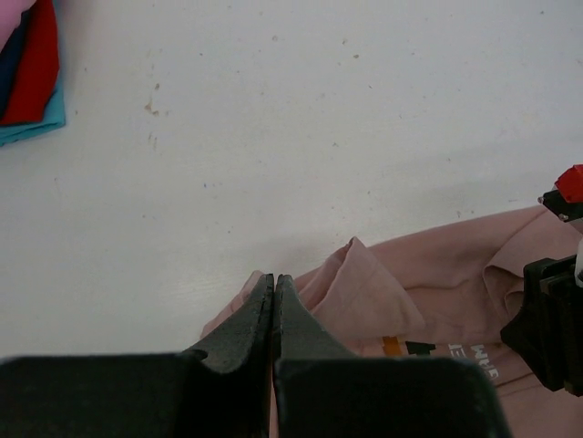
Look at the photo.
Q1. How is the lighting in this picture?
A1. The lighting is rather dim and soft, with no harsh glare.

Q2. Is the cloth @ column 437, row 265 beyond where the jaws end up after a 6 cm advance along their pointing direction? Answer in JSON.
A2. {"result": true}

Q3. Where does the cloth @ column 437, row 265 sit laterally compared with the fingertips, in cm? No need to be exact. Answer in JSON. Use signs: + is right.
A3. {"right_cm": 16}

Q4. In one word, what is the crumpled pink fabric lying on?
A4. Table

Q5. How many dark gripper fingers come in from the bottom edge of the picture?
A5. Two fingers

